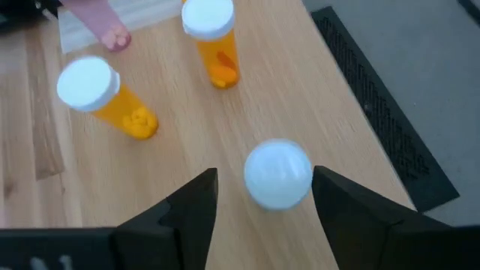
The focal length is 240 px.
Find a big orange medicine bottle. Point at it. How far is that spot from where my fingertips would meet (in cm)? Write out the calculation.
Where the fingertips would meet: pixel (267, 177), depth ≈ 10.9 cm
Big orange medicine bottle: pixel (92, 91), depth ≈ 11.0 cm
Forward = object depth − fingertip depth = 11.0 − 10.9 = 0.1 cm
Right of the fingertips ≈ -8.0 cm
Down from the fingertips ≈ -3.9 cm
Straight-line distance = √(forward² + right² + down²) = √(0.1² + (-8.0)² + (-3.9)²) = 8.9 cm
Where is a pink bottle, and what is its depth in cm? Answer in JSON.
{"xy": [94, 12], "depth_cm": 15.9}
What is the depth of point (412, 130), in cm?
58.8
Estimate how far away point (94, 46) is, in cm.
19.3
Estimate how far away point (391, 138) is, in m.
0.585
